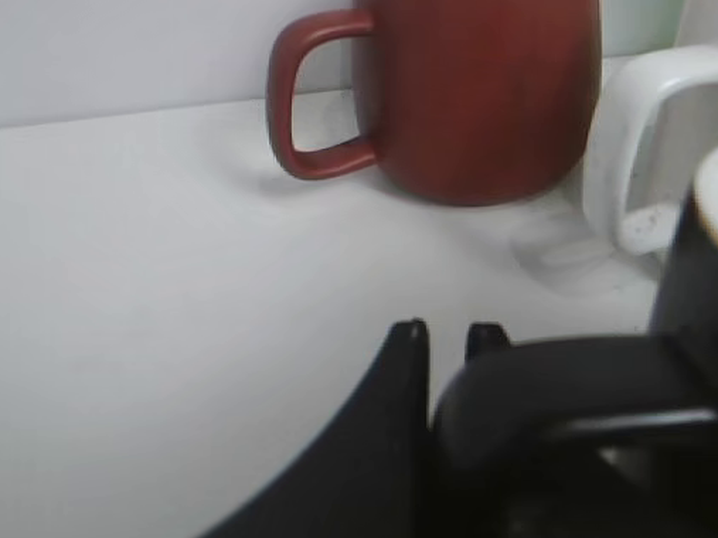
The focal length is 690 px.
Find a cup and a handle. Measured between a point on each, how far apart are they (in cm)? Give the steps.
Cup: at (473, 24), depth ≈ 20.3 cm
Handle: at (325, 27), depth ≈ 21.3 cm
Gap in the image plane ≈ 4.5 cm
Depth gap = 21.3 − 20.3 = 1.0 cm
Straight-line distance = √(gap in the image plane² + depth gap²) = √(4.5² + 1.0²) = 4.6 cm
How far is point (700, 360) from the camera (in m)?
0.071
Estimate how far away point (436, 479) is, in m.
0.073
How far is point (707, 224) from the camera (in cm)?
7.6
